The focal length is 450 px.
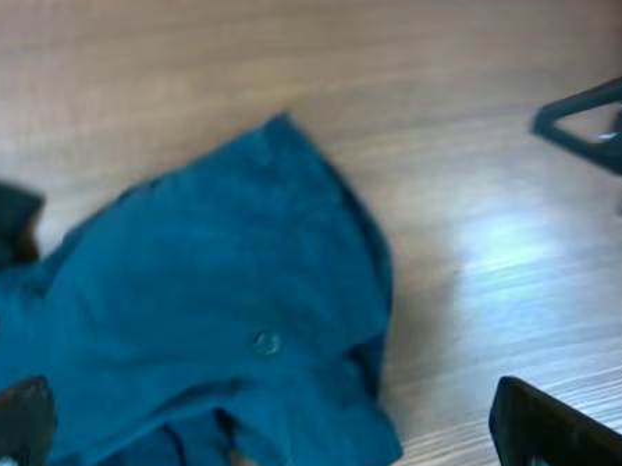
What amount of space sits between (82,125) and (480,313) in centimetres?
40.6

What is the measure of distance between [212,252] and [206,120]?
0.179 meters

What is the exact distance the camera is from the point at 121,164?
1.281ft

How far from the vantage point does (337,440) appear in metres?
0.313

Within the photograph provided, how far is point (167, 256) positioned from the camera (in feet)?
0.877

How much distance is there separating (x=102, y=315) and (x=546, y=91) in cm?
49.0

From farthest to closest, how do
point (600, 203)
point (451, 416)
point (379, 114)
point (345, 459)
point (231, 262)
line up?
point (600, 203) → point (379, 114) → point (451, 416) → point (345, 459) → point (231, 262)

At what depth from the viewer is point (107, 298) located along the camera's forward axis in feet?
0.828

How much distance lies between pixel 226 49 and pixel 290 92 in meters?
0.074

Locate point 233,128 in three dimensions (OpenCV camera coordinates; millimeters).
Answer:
(-73, -97, 419)

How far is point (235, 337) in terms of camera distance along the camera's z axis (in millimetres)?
260

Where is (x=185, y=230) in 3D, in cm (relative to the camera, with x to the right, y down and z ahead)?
(-8.0, -0.2, 28.3)

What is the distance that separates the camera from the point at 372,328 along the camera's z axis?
1.055 ft

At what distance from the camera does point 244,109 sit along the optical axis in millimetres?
424

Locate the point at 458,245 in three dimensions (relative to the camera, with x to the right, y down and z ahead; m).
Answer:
(0.141, 0.012, 0.448)

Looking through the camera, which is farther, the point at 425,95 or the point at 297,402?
the point at 425,95

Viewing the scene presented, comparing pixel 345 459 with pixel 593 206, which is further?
pixel 593 206

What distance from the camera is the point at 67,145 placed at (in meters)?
0.383

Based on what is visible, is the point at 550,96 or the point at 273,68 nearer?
the point at 273,68

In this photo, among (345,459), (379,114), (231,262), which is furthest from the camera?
(379,114)

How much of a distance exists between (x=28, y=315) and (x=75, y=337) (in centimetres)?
4.1

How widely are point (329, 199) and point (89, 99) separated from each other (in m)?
0.238

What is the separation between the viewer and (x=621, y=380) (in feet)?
1.514
